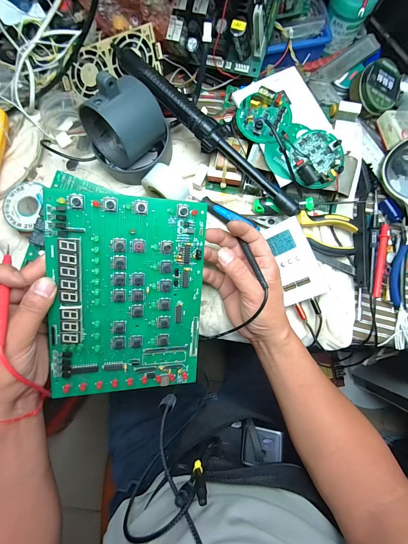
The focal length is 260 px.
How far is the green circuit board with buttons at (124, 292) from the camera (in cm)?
27.6
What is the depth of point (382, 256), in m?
0.340
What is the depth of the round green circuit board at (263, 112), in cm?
33.0
